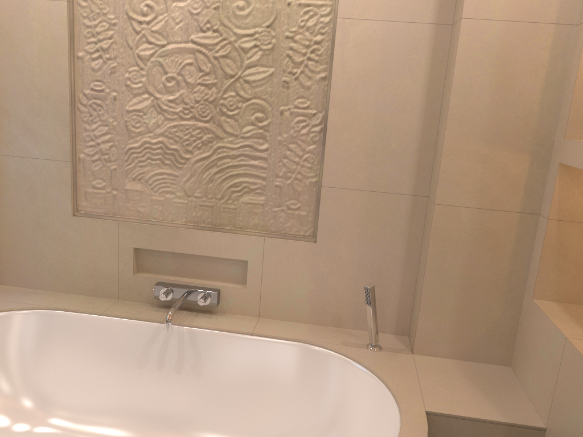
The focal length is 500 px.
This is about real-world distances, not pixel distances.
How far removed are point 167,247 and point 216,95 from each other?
68cm

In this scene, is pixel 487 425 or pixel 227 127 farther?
pixel 227 127

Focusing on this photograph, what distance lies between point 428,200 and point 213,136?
904mm

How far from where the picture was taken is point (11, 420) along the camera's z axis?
6.56 ft

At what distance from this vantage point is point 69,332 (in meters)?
2.11

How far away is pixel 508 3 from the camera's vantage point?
1667 mm

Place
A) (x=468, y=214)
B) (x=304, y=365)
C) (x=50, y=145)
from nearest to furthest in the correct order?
(x=468, y=214) < (x=304, y=365) < (x=50, y=145)

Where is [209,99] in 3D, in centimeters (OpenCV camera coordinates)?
(-33, -48, 204)

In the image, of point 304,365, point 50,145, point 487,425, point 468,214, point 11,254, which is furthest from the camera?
point 11,254

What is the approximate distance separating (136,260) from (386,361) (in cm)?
115

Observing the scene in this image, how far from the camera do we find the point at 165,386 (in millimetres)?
2036

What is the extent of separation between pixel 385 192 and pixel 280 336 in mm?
716

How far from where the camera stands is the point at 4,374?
6.73ft

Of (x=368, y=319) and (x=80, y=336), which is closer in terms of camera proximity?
(x=368, y=319)

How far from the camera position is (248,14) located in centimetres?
195

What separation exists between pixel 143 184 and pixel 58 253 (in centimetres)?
51

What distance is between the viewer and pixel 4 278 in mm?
2308

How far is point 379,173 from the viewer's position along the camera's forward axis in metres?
1.99

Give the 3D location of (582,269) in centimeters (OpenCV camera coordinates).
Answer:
(101, 18, 175)

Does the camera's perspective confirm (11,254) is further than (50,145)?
Yes

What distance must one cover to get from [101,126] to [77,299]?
765 millimetres

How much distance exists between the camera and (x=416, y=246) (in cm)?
204

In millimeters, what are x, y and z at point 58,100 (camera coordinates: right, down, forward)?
(-964, -487, 2093)
